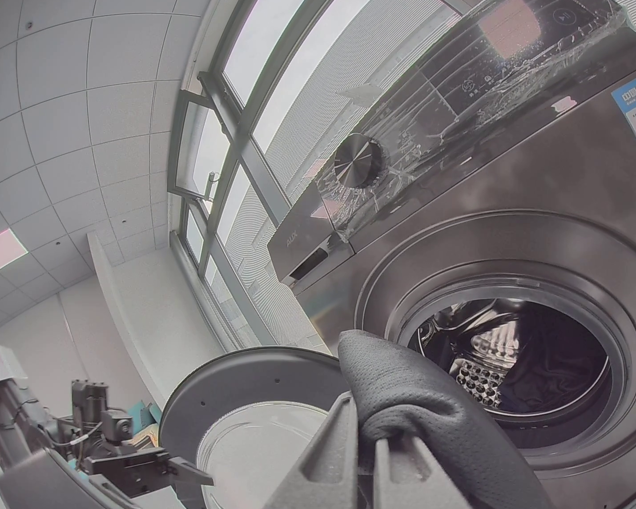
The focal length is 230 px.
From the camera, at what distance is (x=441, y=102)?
160 mm

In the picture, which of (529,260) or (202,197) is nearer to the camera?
(529,260)

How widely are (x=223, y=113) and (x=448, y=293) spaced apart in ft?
6.91

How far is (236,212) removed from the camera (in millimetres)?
2227

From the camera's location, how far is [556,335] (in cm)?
24.7

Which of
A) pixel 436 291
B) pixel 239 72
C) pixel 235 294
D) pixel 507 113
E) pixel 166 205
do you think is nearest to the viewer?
pixel 507 113

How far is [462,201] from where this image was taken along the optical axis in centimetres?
18.0

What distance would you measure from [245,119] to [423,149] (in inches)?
72.74

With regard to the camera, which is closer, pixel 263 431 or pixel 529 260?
pixel 529 260

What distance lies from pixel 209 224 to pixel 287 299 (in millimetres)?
1477

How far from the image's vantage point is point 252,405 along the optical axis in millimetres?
315

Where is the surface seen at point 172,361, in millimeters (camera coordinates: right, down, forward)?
(-2273, 1552, 3080)

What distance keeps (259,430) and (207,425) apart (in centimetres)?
8.7

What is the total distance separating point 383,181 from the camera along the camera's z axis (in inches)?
8.90

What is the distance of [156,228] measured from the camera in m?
3.37

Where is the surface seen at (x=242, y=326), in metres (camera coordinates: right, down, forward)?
(-1.092, 0.998, 3.154)

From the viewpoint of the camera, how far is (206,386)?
0.32 metres

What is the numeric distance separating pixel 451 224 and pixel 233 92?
7.101ft

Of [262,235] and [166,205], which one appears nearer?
[262,235]

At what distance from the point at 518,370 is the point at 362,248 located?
0.38m

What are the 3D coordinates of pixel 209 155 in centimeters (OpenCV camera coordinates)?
(-115.8, -103.2, 227.7)

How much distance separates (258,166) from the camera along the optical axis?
5.304ft

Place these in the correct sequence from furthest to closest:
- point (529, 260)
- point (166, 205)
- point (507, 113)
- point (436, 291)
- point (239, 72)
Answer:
point (166, 205)
point (239, 72)
point (436, 291)
point (529, 260)
point (507, 113)
